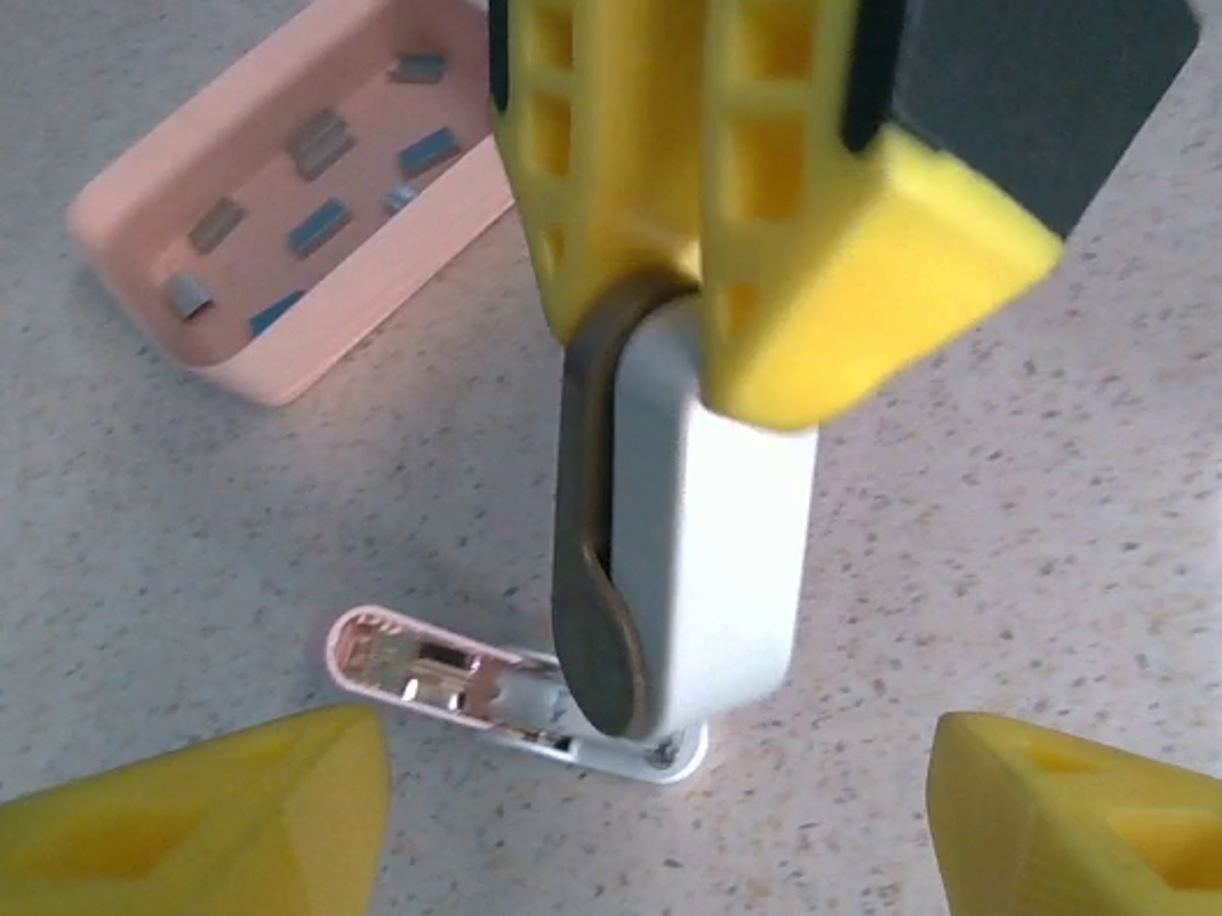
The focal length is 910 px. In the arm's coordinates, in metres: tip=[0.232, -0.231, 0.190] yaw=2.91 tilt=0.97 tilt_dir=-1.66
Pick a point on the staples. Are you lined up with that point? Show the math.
Staples: pixel (318, 228)
Where the gripper would land if it went straight down: (791, 851)
Error right in the picture ≈ -0.181 m
Error up in the picture ≈ 0.239 m
Picture right, in the arm's axes = (cos(yaw), sin(yaw)) = (cos(2.91), sin(2.91)) = (-0.973, 0.230)
Picture up, in the arm's axes = (-sin(yaw), cos(yaw)) = (-0.230, -0.973)
Move = error right × picture right + error up × picture up = -0.181 × (-0.973, 0.230) + 0.239 × (-0.230, -0.973) = (0.121, -0.274) m
New position = tip + move = (0.232, -0.231) + (0.121, -0.274) = (0.353, -0.505) m
Length of the move = √(0.121² + (-0.274)²) = 0.300 m
Lined up (within 0.02 m)? 0.300 ≥ 0.02, so no
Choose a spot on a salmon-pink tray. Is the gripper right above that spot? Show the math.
Salmon-pink tray: pixel (272, 351)
Where the gripper would land if it went straight down: (791, 851)
Error right in the picture ≈ -0.169 m
Error up in the picture ≈ 0.160 m
Picture right, in the arm's axes = (cos(yaw), sin(yaw)) = (cos(2.91), sin(2.91)) = (-0.973, 0.230)
Picture up, in the arm's axes = (-sin(yaw), cos(yaw)) = (-0.230, -0.973)
Move = error right × picture right + error up × picture up = -0.169 × (-0.973, 0.230) + 0.160 × (-0.230, -0.973) = (0.128, -0.195) m
New position = tip + move = (0.232, -0.231) + (0.128, -0.195) = (0.360, -0.426) m
Length of the move = √(0.128² + (-0.195)²) = 0.233 m
Lined up (within 0.02 m)? 0.233 ≥ 0.02, so no
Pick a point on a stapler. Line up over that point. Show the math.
Stapler: pixel (446, 671)
Where the gripper would land if it went straight down: (791, 851)
Error right in the picture ≈ -0.091 m
Error up in the picture ≈ 0.044 m
Picture right, in the arm's axes = (cos(yaw), sin(yaw)) = (cos(2.91), sin(2.91)) = (-0.973, 0.230)
Picture up, in the arm's axes = (-sin(yaw), cos(yaw)) = (-0.230, -0.973)
Move = error right × picture right + error up × picture up = -0.091 × (-0.973, 0.230) + 0.044 × (-0.230, -0.973) = (0.078, -0.064) m
New position = tip + move = (0.232, -0.231) + (0.078, -0.064) = (0.310, -0.295) m
Length of the move = √(0.078² + (-0.064)²) = 0.101 m
Lined up before the move (within 0.02 m)? 0.101 ≥ 0.02, so no
